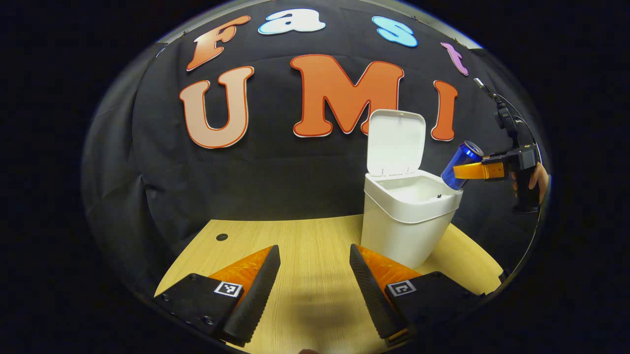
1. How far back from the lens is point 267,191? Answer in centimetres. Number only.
56.2
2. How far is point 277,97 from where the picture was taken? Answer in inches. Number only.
16.1
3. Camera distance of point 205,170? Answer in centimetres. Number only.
51.5
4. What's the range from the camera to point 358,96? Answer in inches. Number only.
16.1
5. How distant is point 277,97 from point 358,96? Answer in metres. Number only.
0.248
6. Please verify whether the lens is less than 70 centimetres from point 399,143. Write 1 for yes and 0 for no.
1
